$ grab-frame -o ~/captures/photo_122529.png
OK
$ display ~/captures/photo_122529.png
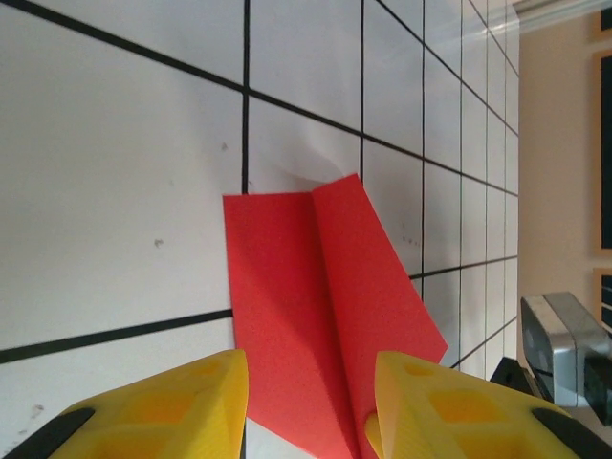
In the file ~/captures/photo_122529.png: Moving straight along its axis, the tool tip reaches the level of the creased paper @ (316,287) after 10.4 centimeters.
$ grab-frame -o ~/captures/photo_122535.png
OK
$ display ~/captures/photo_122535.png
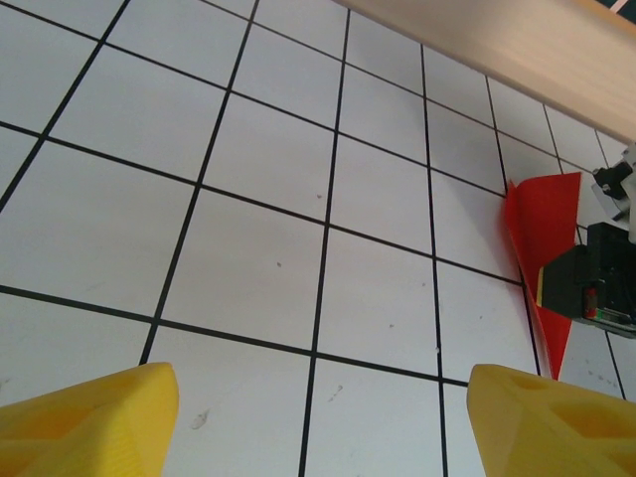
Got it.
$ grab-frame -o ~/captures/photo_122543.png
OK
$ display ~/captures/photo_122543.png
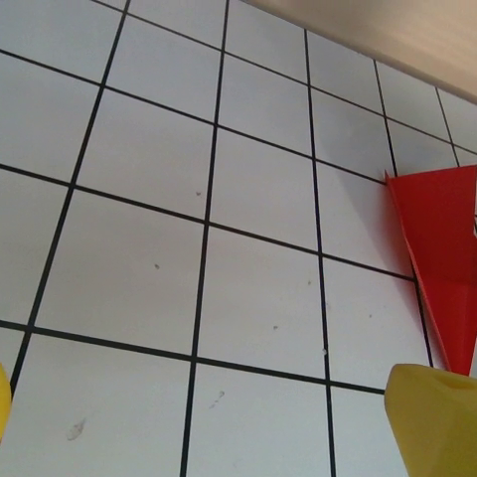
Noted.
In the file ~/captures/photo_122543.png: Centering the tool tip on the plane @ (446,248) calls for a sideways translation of 22.3 centimeters right.
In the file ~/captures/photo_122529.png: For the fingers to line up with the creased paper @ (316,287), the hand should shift 0.4 centimeters right.
